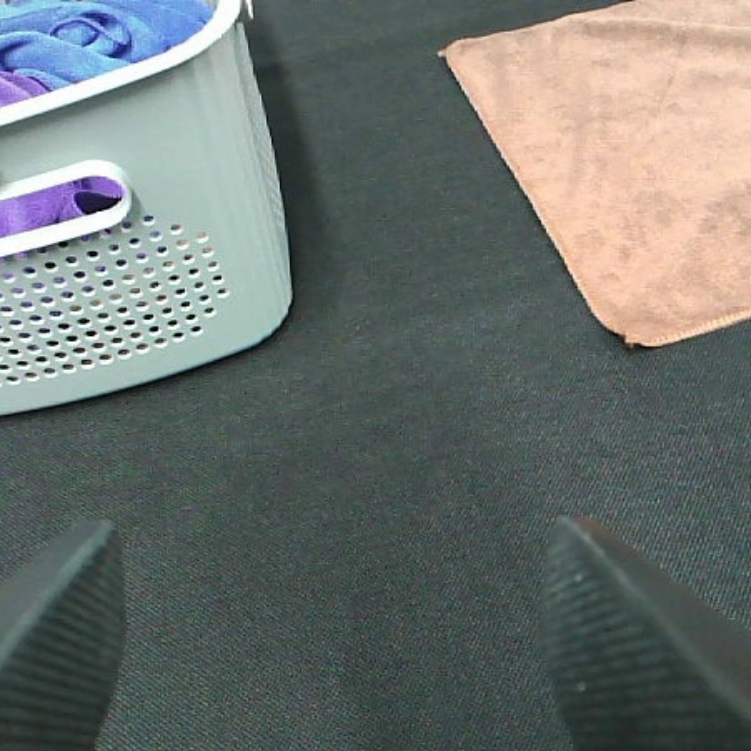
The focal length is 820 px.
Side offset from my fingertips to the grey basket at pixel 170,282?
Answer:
0.075 meters to the left
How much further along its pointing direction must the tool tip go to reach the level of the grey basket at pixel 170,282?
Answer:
0.293 meters
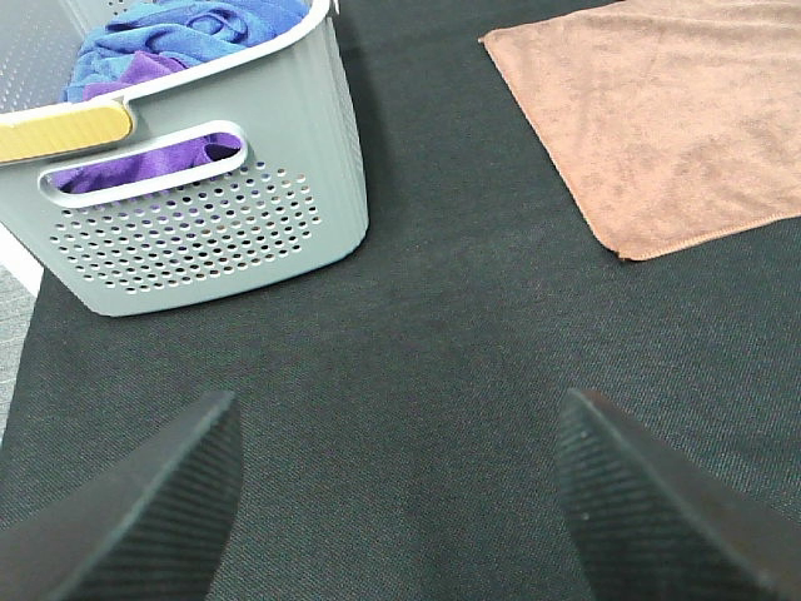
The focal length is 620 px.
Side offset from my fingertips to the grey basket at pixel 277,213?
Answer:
0.075 meters to the left
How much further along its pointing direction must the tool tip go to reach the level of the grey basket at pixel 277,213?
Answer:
0.293 meters
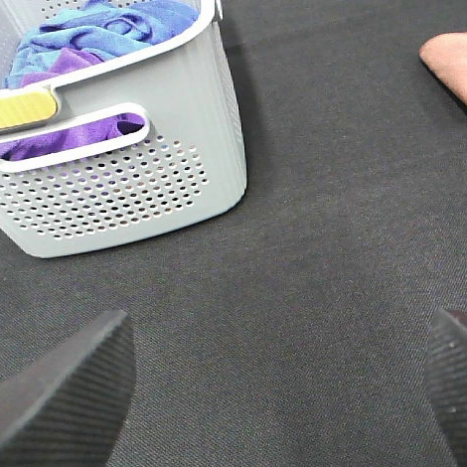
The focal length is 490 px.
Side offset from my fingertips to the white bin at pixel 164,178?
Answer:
0.092 meters to the left
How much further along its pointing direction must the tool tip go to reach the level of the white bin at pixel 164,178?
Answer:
0.293 meters
